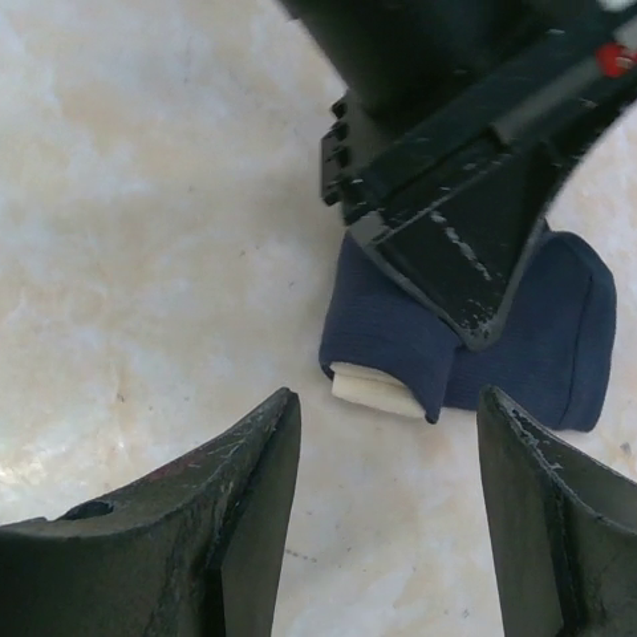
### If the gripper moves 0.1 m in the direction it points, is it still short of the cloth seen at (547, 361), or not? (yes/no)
no

